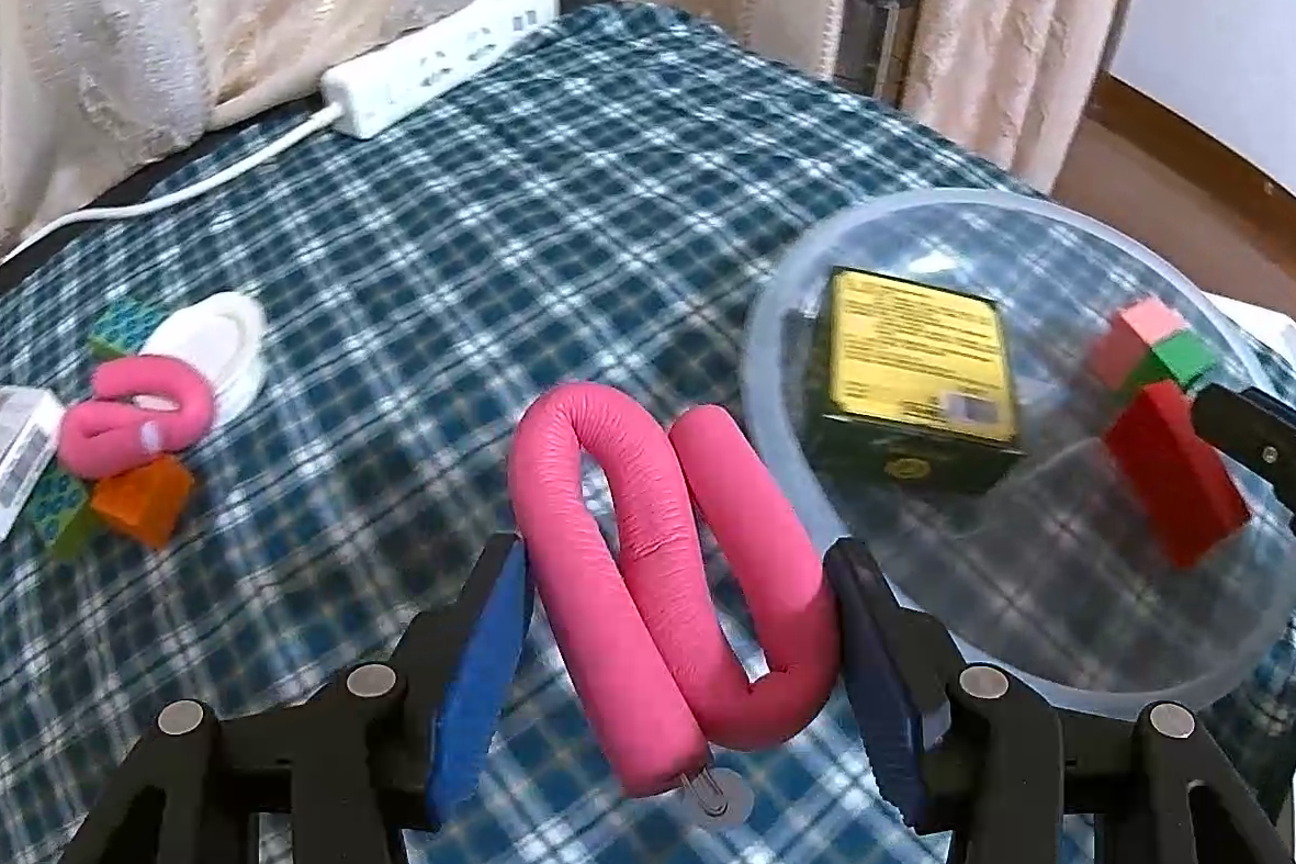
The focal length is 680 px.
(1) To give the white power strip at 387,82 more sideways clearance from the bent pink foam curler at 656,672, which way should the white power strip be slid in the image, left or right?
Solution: left
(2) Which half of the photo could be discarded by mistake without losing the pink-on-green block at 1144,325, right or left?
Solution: left
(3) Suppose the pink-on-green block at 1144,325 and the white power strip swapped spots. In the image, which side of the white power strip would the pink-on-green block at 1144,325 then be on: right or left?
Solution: left
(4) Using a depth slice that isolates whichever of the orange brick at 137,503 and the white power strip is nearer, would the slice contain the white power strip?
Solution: no
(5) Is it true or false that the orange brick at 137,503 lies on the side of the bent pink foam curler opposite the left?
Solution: false
